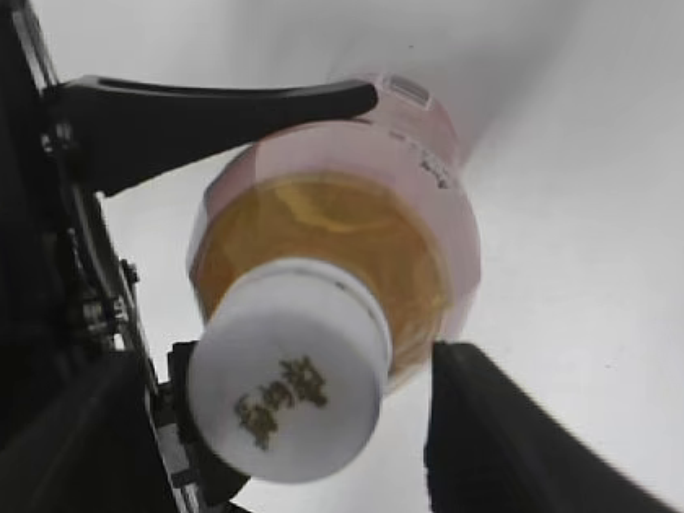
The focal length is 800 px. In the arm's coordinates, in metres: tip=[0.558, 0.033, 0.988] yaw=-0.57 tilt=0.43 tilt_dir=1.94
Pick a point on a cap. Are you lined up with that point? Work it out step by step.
Cap: at (290, 383)
Where the gripper would land: (302, 388)
Gap right in the picture ≈ -0.001 m
Gap up in the picture ≈ 0.000 m
Picture right, in the arm's axes = (cos(yaw), sin(yaw)) = (cos(-0.57), sin(-0.57)) = (0.842, -0.540)
Picture up, in the arm's axes = (-sin(yaw), cos(yaw)) = (0.540, 0.842)
Move = gap right × picture right + gap up × picture up = -0.001 × (0.842, -0.540) + 0.000 × (0.540, 0.842) = (-0.001, 0.001) m
New position = tip + move = (0.558, 0.033) + (-0.001, 0.001) = (0.557, 0.034) m
Distance to move = √((-0.001)² + 0.001²) = 0.001 m
Lined up (within 0.02 m)? 0.001 < 0.02, so yes
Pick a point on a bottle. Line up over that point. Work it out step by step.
Bottle: at (422, 202)
Where the gripper would land: (302, 388)
Gap right in the picture ≈ 0.010 m
Gap up in the picture ≈ 0.023 m
Picture right, in the arm's axes = (cos(yaw), sin(yaw)) = (cos(-0.57), sin(-0.57)) = (0.842, -0.540)
Picture up, in the arm's axes = (-sin(yaw), cos(yaw)) = (0.540, 0.842)
Move = gap right × picture right + gap up × picture up = 0.010 × (0.842, -0.540) + 0.023 × (0.540, 0.842) = (0.021, 0.014) m
New position = tip + move = (0.558, 0.033) + (0.021, 0.014) = (0.579, 0.047) m
Distance to move = √(0.021² + 0.014²) = 0.025 m
Lined up before the move (within 0.02 m)? 0.025 ≥ 0.02, so no
